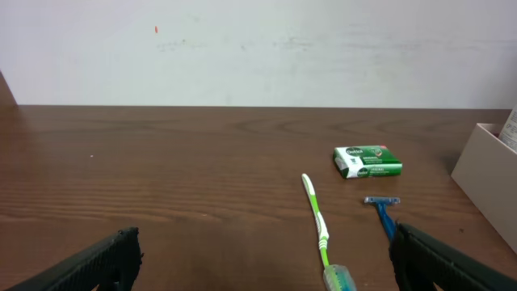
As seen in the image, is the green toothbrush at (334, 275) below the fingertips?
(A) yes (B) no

A

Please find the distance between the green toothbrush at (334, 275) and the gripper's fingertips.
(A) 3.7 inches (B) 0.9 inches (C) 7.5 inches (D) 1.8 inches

C

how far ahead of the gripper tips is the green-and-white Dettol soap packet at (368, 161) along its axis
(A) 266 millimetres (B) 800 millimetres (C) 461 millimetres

A

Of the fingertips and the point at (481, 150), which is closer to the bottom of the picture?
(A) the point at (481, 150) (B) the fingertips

B

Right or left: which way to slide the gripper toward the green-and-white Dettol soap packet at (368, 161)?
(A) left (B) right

B

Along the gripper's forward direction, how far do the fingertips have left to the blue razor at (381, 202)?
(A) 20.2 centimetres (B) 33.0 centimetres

A

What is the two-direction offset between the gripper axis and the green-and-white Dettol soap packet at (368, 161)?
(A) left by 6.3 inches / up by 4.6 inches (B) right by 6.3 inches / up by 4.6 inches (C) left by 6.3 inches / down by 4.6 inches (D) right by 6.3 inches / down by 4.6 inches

D

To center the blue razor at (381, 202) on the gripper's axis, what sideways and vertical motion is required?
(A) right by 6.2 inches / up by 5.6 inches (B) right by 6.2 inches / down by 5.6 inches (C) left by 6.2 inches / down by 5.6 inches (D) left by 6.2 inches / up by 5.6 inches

B

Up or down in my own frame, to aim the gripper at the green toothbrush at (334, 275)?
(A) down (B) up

A

